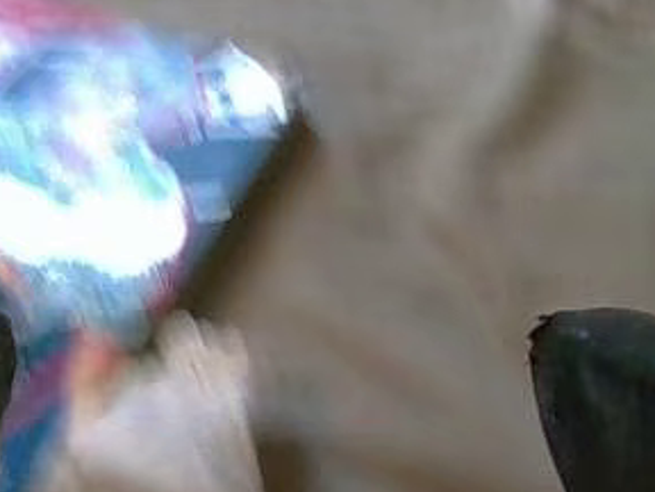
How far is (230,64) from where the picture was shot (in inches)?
10.77

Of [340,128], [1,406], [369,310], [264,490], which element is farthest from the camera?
[340,128]

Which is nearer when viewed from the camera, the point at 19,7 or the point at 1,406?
the point at 1,406

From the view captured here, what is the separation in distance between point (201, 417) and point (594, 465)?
0.10m

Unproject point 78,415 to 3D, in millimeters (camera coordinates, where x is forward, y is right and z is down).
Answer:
(197, -55, 38)

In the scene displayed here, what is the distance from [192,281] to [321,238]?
0.04 metres

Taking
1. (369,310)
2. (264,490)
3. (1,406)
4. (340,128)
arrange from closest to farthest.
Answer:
(1,406)
(264,490)
(369,310)
(340,128)

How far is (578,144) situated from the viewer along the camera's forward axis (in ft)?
0.93

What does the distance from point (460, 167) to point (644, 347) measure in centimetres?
19.1

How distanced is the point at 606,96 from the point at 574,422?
0.22 meters

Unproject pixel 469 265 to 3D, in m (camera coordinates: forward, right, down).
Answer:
(0.252, 0.039, 0.006)

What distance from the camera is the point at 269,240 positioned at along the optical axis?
0.25 m

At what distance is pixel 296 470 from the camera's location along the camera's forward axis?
0.21m

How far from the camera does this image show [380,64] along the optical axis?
296mm

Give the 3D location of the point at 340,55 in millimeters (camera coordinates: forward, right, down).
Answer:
(297, 4, -60)

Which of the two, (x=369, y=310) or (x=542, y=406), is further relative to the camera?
(x=369, y=310)

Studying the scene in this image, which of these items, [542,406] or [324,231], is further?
[324,231]

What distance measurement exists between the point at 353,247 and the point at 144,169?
0.06 m

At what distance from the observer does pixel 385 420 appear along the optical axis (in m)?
0.22

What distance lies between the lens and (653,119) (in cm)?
29.2

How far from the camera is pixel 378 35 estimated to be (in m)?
0.30

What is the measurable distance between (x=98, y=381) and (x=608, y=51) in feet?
0.67

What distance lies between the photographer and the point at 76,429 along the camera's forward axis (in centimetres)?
19.5
